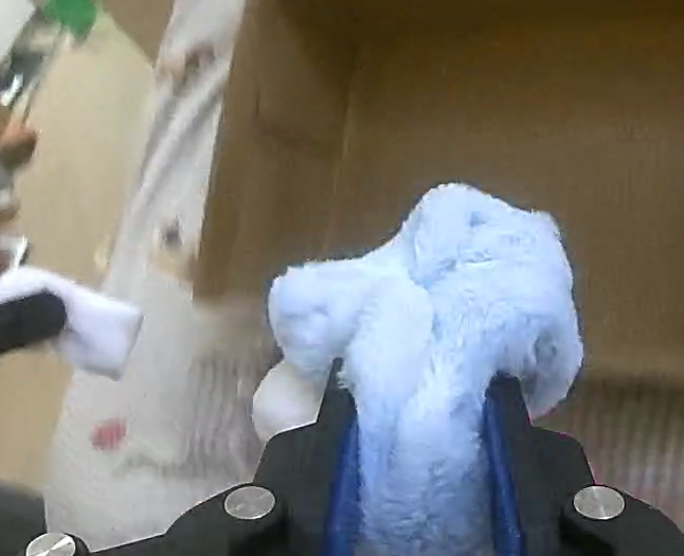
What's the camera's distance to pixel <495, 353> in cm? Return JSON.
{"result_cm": 11.0}
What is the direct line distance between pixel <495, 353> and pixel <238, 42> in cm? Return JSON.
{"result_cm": 27.6}
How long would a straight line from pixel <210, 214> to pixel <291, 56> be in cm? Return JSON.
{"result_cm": 11.1}
